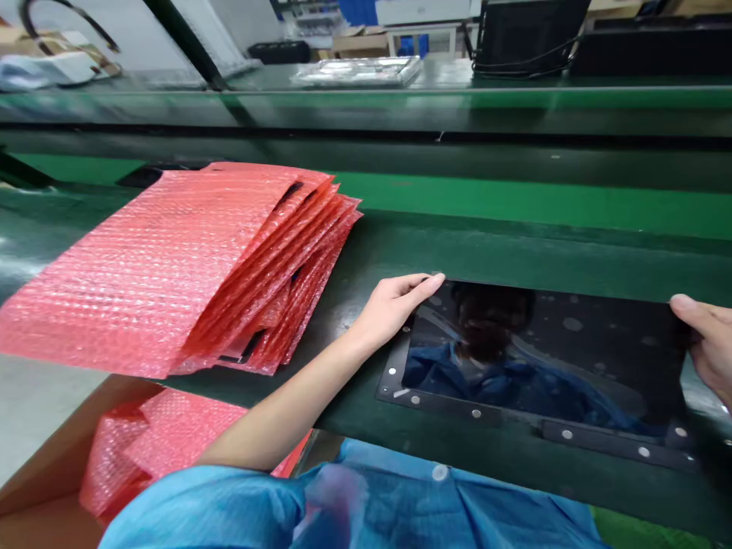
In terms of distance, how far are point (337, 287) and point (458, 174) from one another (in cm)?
57.8

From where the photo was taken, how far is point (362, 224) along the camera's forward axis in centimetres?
41.0

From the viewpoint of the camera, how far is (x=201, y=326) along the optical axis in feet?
0.83

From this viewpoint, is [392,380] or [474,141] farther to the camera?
[474,141]

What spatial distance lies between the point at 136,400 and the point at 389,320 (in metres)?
0.73

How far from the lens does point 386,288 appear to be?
251 millimetres

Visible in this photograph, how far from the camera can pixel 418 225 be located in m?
0.39

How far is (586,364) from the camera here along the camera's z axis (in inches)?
7.83

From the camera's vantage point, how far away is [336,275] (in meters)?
0.38

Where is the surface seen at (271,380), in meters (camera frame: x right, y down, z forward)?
(-0.106, 0.162, 0.319)

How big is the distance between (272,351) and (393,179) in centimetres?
42.9

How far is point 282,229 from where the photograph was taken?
290 millimetres

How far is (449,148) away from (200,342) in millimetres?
747

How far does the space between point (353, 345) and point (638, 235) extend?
1.415 feet

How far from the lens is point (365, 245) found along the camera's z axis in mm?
392

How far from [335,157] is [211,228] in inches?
26.27

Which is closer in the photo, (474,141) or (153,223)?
(153,223)

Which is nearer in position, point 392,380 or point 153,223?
point 392,380

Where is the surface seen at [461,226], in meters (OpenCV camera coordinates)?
(0.146, -0.098, 0.368)

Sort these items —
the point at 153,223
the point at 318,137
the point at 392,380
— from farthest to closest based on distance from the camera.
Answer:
the point at 318,137, the point at 153,223, the point at 392,380

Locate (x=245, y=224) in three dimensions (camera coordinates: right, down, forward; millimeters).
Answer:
(-115, -66, 275)

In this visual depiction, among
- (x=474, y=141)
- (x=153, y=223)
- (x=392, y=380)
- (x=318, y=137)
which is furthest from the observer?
(x=318, y=137)

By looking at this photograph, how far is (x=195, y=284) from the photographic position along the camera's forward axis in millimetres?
242
